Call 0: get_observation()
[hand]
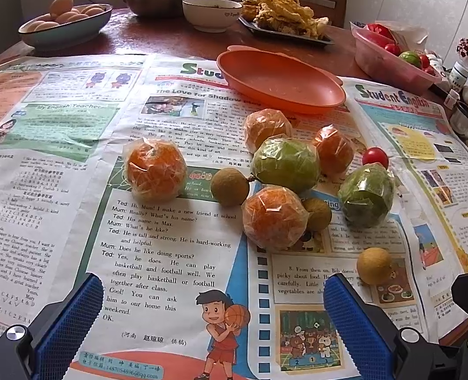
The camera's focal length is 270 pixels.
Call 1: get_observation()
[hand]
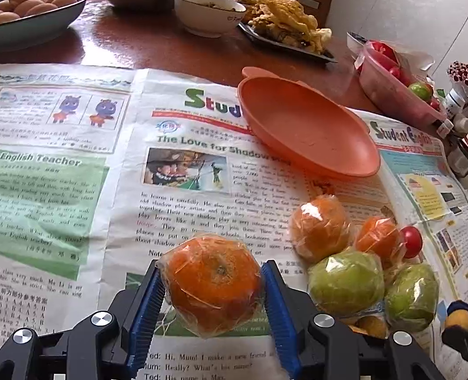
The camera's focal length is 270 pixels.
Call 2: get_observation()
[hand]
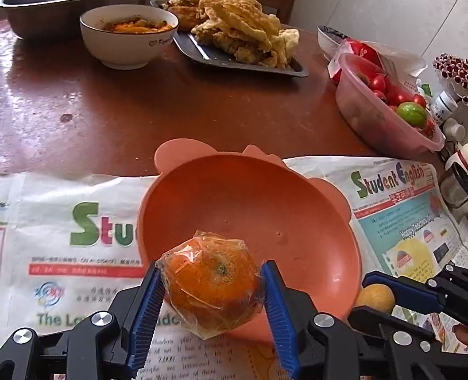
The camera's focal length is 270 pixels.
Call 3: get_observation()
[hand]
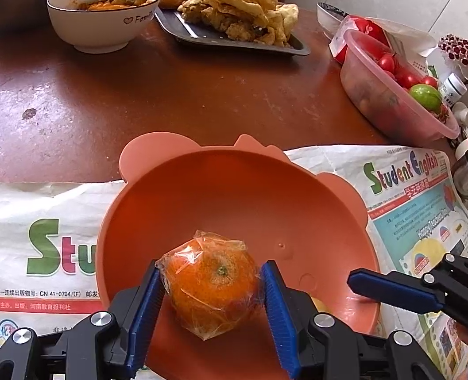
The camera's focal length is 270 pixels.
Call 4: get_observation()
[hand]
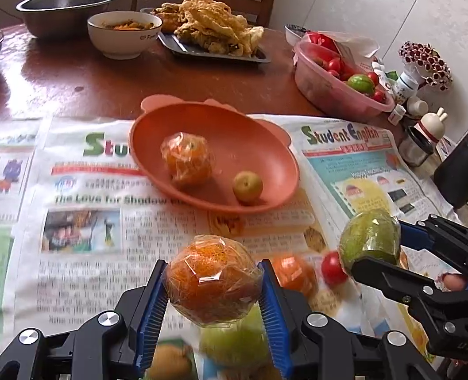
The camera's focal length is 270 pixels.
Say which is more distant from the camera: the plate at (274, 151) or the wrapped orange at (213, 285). the plate
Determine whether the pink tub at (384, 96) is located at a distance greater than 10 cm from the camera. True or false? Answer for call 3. true
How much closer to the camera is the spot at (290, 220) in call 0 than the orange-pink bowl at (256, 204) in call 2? 5.4 cm
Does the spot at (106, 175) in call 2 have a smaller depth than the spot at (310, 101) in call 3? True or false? true
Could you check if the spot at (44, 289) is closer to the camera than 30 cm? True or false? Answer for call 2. true
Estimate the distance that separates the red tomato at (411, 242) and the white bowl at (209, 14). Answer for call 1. about 37.2 cm
